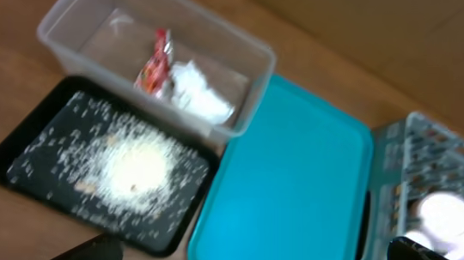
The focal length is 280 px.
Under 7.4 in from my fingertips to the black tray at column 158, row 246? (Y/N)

N

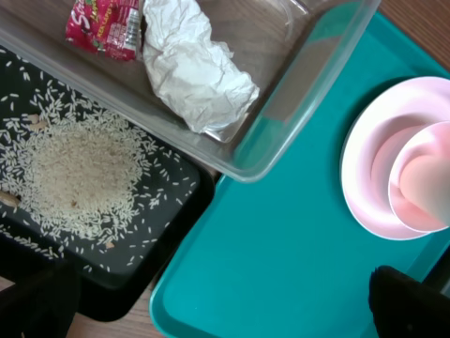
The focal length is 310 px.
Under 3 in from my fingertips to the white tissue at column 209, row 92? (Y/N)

N

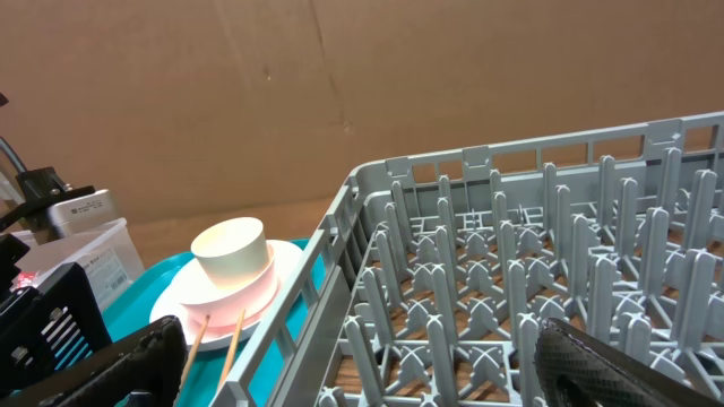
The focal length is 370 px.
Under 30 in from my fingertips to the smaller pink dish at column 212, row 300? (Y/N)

Y

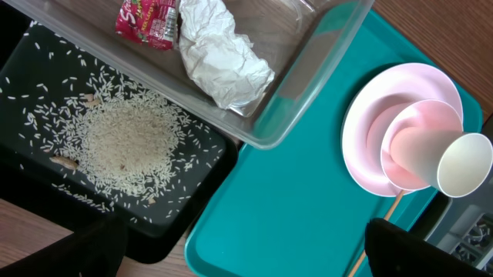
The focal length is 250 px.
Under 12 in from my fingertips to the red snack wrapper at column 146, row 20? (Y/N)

Y

